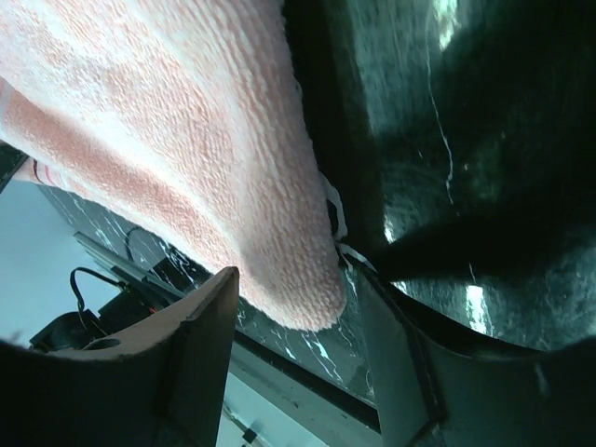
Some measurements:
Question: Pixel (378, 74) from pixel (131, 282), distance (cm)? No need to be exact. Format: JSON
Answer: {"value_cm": 57}

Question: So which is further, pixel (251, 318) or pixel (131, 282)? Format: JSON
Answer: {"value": "pixel (131, 282)"}

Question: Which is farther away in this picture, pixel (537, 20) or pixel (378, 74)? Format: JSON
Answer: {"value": "pixel (378, 74)"}

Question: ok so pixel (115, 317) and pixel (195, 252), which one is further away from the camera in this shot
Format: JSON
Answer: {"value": "pixel (115, 317)"}

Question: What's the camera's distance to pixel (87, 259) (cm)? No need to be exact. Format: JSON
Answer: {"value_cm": 79}

